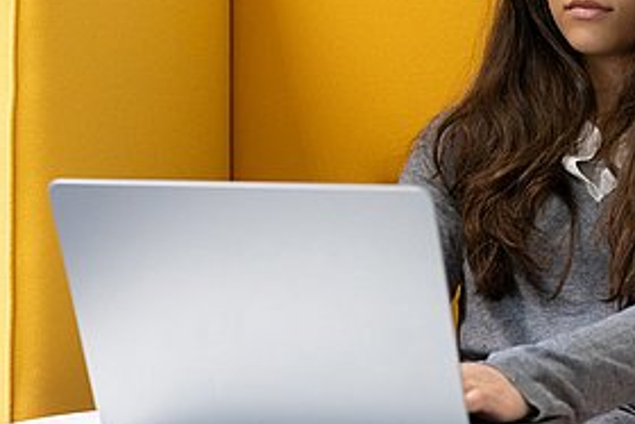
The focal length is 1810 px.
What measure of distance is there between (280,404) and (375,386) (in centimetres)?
9

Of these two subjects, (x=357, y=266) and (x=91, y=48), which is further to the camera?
(x=91, y=48)

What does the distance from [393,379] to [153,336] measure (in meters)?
0.20

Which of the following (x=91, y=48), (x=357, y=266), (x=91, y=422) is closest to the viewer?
(x=357, y=266)

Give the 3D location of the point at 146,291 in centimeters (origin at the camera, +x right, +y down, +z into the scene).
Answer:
(-13, 6, 134)

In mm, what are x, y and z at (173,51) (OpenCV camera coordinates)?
(-164, -183, 2054)

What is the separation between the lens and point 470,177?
6.46 ft

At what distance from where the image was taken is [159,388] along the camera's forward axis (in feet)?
4.56

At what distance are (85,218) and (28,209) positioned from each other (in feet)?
1.50

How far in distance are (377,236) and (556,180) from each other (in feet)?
2.38

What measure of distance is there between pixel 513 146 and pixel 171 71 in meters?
0.40

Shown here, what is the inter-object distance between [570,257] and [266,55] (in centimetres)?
52

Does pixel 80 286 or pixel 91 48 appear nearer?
pixel 80 286

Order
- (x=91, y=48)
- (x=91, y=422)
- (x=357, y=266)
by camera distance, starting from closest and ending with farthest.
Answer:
1. (x=357, y=266)
2. (x=91, y=422)
3. (x=91, y=48)

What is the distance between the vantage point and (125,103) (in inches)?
76.3

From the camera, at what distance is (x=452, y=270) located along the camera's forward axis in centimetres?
197

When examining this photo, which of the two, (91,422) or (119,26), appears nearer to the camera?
(91,422)

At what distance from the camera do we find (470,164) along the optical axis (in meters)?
1.98

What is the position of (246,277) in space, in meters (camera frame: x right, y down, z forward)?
(-0.05, 0.05, 1.29)

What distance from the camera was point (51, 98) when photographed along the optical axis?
1.80 m

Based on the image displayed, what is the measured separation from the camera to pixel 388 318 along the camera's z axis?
1.26 metres

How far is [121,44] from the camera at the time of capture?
1.93 meters

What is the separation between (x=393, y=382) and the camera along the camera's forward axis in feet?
4.21
